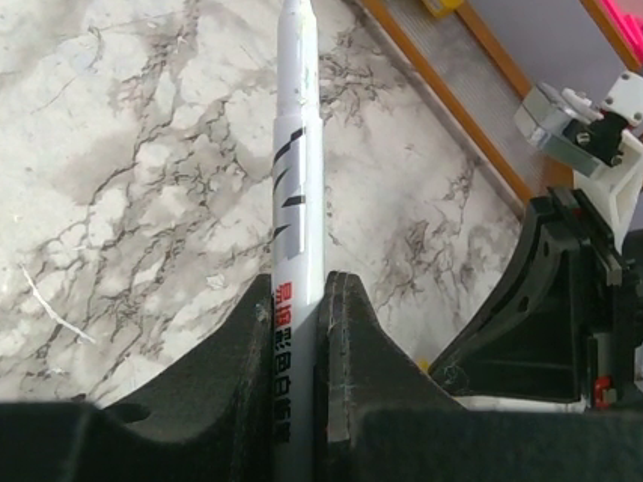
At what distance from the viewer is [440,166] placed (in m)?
0.537

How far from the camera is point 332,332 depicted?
10.5cm

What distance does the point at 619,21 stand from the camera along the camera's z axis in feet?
1.616

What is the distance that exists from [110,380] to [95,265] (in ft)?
0.162

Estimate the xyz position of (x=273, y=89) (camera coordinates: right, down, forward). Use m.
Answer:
(-0.031, -0.099, 0.422)

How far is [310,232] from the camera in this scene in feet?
0.408

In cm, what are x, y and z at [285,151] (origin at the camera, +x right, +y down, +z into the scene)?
(-0.7, -1.8, 12.7)

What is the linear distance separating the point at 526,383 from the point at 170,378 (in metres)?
0.300

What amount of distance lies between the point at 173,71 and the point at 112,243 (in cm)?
12.0

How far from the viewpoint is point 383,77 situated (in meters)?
0.531

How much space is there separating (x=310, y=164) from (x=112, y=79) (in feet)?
0.789

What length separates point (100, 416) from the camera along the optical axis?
3.4 cm

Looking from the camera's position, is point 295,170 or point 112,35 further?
point 112,35

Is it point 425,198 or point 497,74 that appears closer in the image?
point 425,198

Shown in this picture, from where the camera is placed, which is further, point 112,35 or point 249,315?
point 112,35

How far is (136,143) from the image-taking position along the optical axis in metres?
0.326

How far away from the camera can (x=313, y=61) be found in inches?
5.15

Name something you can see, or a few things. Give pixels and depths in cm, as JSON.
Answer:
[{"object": "white pen", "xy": [300, 139], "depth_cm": 12.7}]
